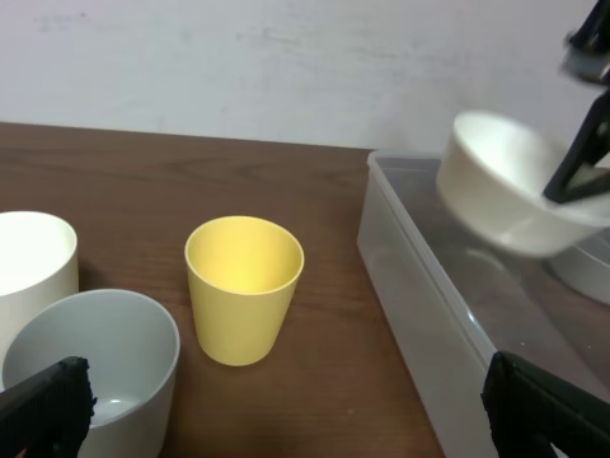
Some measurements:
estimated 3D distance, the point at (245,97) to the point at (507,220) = 40 cm
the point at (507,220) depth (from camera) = 28 cm
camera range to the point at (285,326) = 33 cm
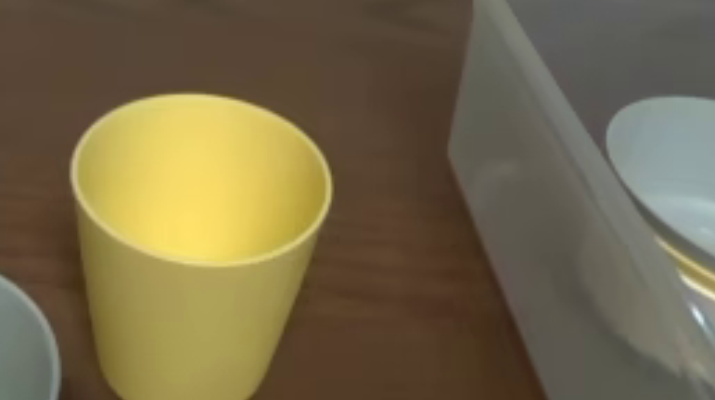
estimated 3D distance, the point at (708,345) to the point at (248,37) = 33 cm
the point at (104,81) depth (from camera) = 43 cm
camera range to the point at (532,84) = 30 cm
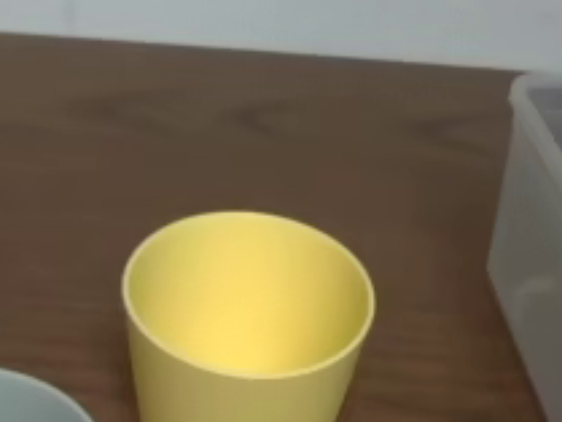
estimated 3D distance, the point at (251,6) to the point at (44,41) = 14 cm
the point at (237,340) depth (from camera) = 31 cm
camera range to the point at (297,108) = 55 cm
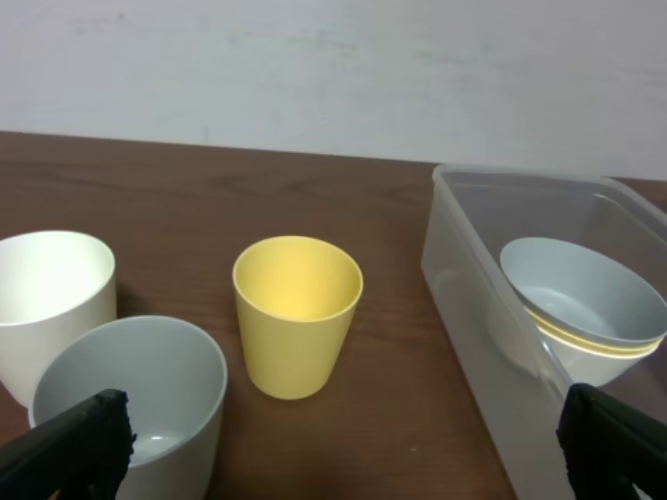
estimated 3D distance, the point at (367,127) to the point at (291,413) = 41 cm
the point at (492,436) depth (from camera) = 28 cm
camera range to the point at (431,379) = 32 cm
